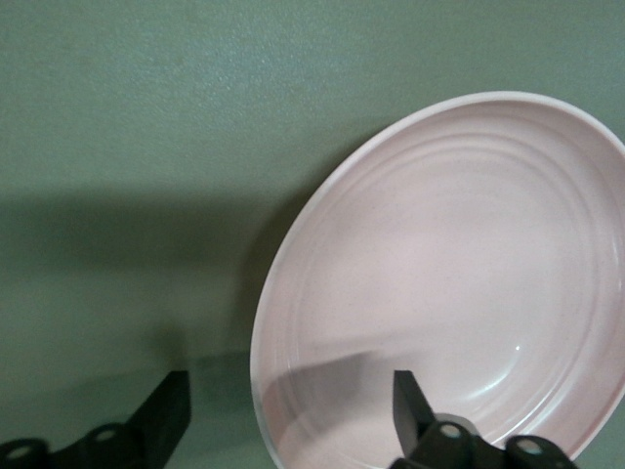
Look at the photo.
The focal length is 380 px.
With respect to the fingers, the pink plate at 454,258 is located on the right.
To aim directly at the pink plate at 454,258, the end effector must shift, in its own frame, up.
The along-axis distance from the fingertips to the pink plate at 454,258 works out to 11 mm.
